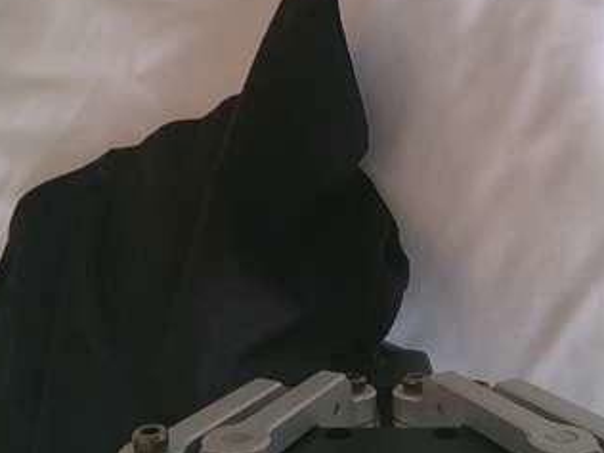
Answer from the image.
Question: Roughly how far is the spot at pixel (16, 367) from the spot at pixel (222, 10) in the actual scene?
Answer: Approximately 20.2 centimetres.

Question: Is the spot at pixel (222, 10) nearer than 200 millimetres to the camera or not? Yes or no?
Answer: No.

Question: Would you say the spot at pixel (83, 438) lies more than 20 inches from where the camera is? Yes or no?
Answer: No.

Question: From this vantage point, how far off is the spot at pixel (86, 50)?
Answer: Approximately 46.7 centimetres.

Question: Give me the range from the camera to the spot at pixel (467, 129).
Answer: Approximately 23.4 centimetres.

